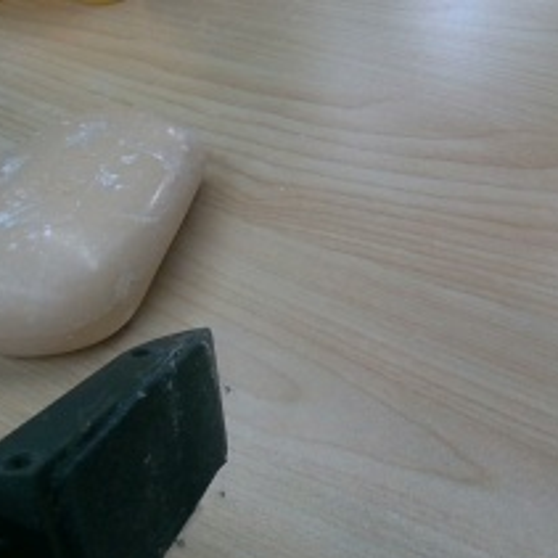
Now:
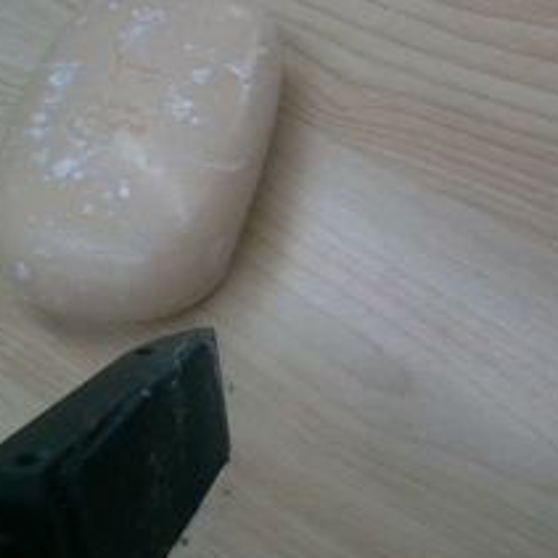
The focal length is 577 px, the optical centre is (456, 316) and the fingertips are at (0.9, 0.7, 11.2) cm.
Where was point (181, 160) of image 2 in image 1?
[101, 212]
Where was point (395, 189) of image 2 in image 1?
[296, 250]
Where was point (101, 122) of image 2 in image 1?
[38, 190]
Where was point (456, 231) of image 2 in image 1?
[348, 275]
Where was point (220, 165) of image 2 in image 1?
[136, 216]
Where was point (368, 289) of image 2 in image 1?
[267, 323]
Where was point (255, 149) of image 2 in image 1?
[170, 210]
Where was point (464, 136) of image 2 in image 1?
[358, 211]
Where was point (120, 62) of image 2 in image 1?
[62, 153]
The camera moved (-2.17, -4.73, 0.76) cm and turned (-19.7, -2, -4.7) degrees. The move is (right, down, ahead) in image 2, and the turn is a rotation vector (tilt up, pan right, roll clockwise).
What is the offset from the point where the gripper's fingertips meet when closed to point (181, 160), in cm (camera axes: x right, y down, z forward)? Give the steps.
Match in image 1: (101, 212)
Lens distortion: small
Without the rotation = (101, 212) rotated by (19.7, 2, 4.7) degrees = (100, -44)
Parallax in y = -44 − 160 = -204 px
Pixels from centre = -44 − 316 = -360 px
Depth = (focal length × move down − pixels from centre × move ahead) ÷ parallax = (577 × (-4.73) − (-360) × 0.76) ÷ (-204) = (-2729.21 − (-273.6)) ÷ (-204) = -2455.61 ÷ (-204) = 12.0 cm
Right of the camera = (x − centre x) × depth ÷ focal length = (181 − 456) × 12.0 ÷ 577 = -5.7 cm
Down from the camera = (y − centre y) × depth ÷ focal length = (160 − 316) × 12.0 ÷ 577 = -3.2 cm
Offset = (right, down, depth) − fingertips = (-5.7, -3.2, 12.0) − (0.9, 0.7, 11.2) = (-6.6, -3.9, 0.8) cm
Between the fingers? no
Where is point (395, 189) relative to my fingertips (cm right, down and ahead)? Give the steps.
Match in image 1: (296, 250)
Lens distortion: small
Without the rotation = (296, 250) rotated by (19.7, 2, 4.7) degrees = (316, 20)
Parallax in y = 20 − 189 = -169 px
Pixels from centre = 20 − 316 = -296 px
Depth = (focal length × move down − pixels from centre × move ahead) ÷ parallax = (577 × (-4.73) − (-296) × 0.76) ÷ (-169) = (-2729.21 − (-224.96)) ÷ (-169) = -2504.25 ÷ (-169) = 14.8 cm
Right of the camera = (x − centre x) × depth ÷ focal length = (395 − 456) × 14.8 ÷ 577 = -1.6 cm
Down from the camera = (y − centre y) × depth ÷ focal length = (189 − 316) × 14.8 ÷ 577 = -3.3 cm
Offset = (right, down, depth) − fingertips = (-1.6, -3.3, 14.8) − (0.9, 0.7, 11.2) = (-2.5, -4.0, 3.6) cm
Between the fingers? no
